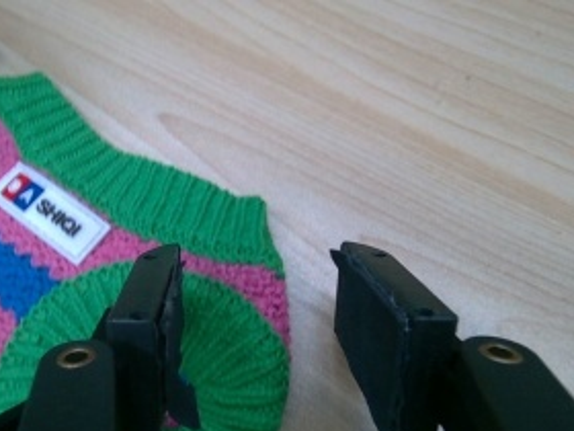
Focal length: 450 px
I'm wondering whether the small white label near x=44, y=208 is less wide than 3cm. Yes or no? Yes
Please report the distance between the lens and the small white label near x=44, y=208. ~126mm
